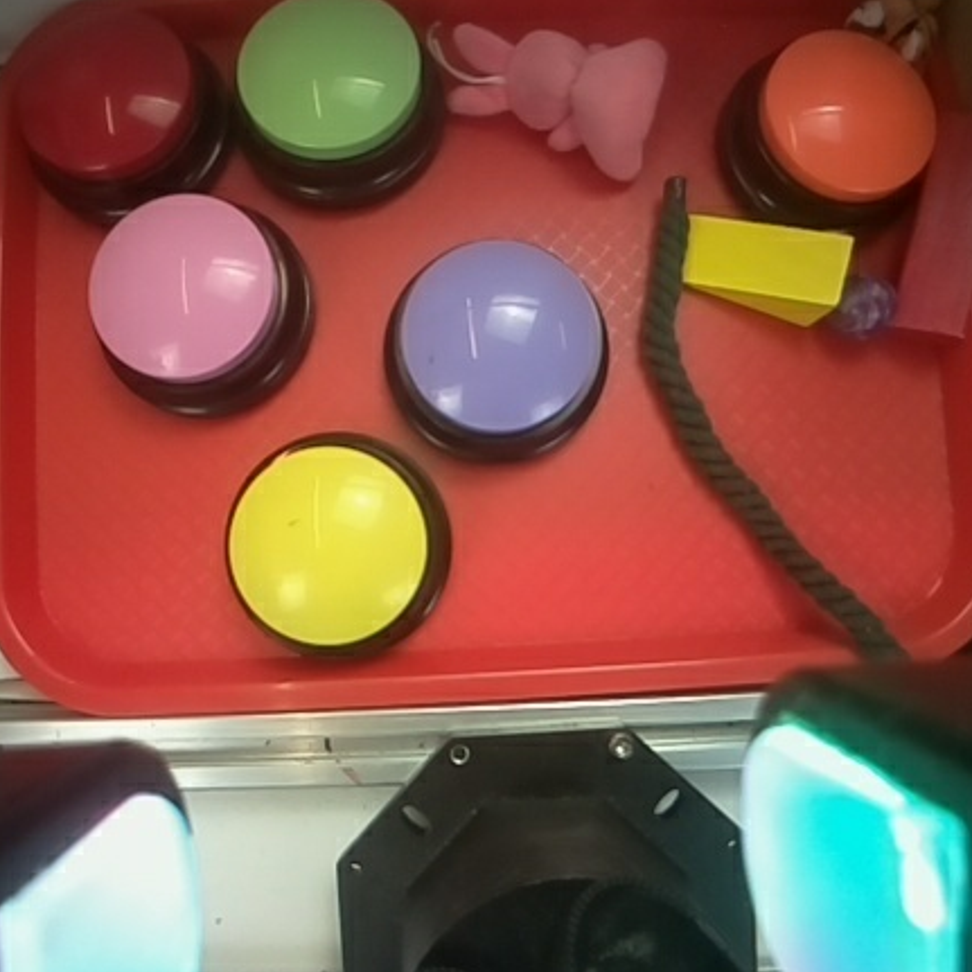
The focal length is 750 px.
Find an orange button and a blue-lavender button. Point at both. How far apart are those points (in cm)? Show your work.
Orange button: at (833, 113), depth ≈ 27.5 cm
Blue-lavender button: at (499, 343), depth ≈ 27.0 cm
Gap in the image plane ≈ 15.8 cm
Depth gap = 27.5 - 27.0 = 0.5 cm
Distance = sqrt(gap in the image plane^2 + depth gap^2) = sqrt(15.8^2 + 0.5^2) = 15.8 cm
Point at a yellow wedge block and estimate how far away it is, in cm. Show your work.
Pixel: (770, 267)
Opposite edges: (685, 261), (846, 283)
Size in the image = sqrt((846 - 685)^2 + (283 - 261)^2) = 162 px
Actual size ≈ 6.3 cm
Distance = focal length * actual size / size in the image = 750 * 6.3 / 162 = 29.2 cm
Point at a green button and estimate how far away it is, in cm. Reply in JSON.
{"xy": [330, 73], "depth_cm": 27.6}
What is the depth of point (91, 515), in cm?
30.4
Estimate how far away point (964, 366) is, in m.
0.296
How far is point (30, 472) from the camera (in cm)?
30.3
